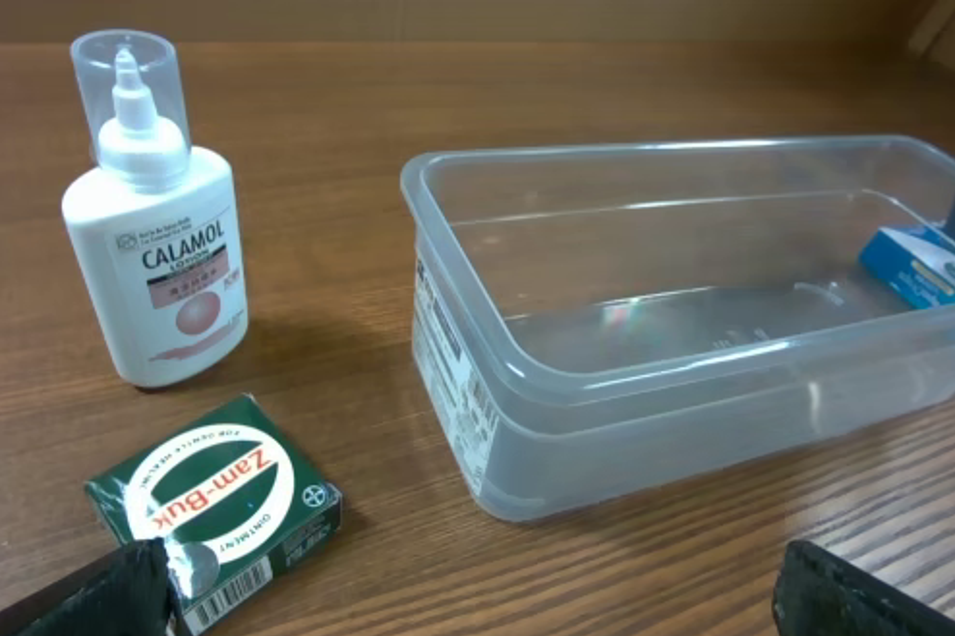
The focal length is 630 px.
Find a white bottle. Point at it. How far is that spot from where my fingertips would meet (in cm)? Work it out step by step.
Where the fingertips would meet: pixel (472, 572), depth ≈ 9.5 cm
White bottle: pixel (157, 231), depth ≈ 22.0 cm
Forward = object depth − fingertip depth = 22.0 − 9.5 = 12.5 cm
Right of the fingertips ≈ -11.2 cm
Down from the fingertips ≈ -7.6 cm
Distance = √(forward² + right² + down²) = √(12.5² + (-11.2)² + (-7.6)²) = 18.4 cm
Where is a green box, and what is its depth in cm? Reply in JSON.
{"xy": [217, 507], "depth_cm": 21.1}
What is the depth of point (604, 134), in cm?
52.7
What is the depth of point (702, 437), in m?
0.253
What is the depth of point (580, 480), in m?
0.244
